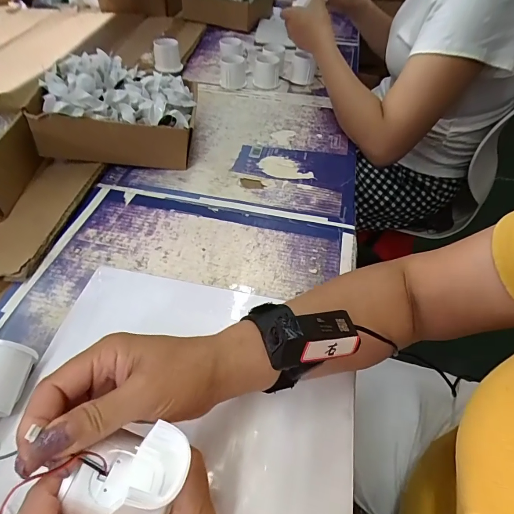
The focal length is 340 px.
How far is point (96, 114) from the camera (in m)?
0.461
